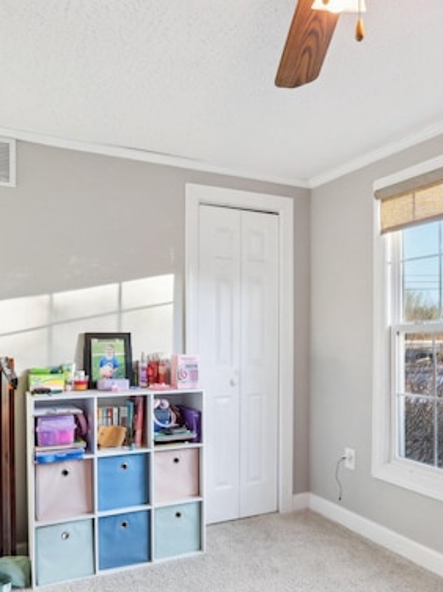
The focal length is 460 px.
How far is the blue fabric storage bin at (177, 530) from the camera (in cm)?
268.2
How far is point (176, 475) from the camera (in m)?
2.701
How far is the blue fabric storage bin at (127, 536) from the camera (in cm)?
255.5
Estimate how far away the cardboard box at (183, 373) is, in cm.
277.7
